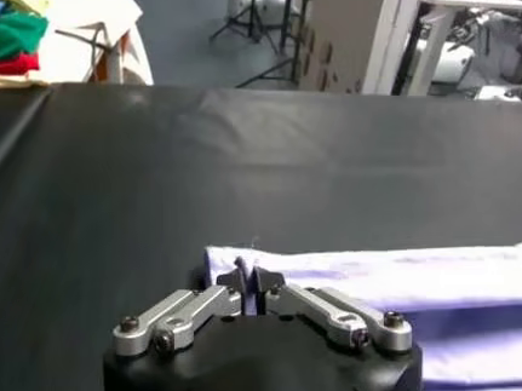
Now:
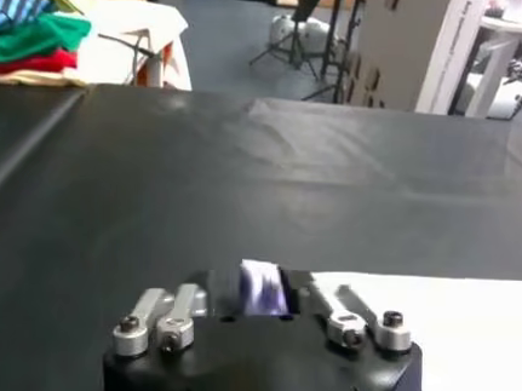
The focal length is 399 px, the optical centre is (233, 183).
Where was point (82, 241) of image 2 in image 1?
[64, 228]
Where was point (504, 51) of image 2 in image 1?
[442, 23]
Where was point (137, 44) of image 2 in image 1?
[94, 38]
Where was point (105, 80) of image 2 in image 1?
[67, 78]
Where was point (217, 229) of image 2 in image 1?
[175, 209]
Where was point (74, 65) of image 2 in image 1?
[36, 67]
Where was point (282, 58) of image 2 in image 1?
[242, 32]
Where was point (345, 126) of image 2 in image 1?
[289, 112]
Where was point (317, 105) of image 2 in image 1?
[262, 92]
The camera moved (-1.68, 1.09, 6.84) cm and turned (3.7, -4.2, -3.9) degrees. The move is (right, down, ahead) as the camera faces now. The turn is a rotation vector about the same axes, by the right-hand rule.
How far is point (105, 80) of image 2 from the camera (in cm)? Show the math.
In image 1: (67, 78)
Lens distortion: small
With the camera's turn undone = (67, 78) rotated by (-3.7, 4.2, 3.9) degrees = (109, 98)
Shift in y = 98 − 80 = 18 px
Pixels from centre = 98 − 183 = -85 px
Depth = (focal length × move down − pixels from centre × move ahead) ÷ shift = (399 × 1.09 − (-85) × 6.84) ÷ 18 = (434.91 − (-581.4)) ÷ 18 = 1016.31 ÷ 18 = 56.5 cm
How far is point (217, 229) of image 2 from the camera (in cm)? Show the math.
In image 1: (175, 209)
Lens distortion: small
With the camera's turn undone = (175, 209) rotated by (-3.7, 4.2, 3.9) degrees = (202, 232)
Shift in x = 202 − 217 = -15 px
Pixels from centre = 202 − 233 = -31 px
Depth = (focal length × move right − pixels from centre × move ahead) ÷ shift = (399 × (-1.68) − (-31) × 6.84) ÷ (-15) = (-670.32 − (-212.04)) ÷ (-15) = -458.28 ÷ (-15) = 30.6 cm
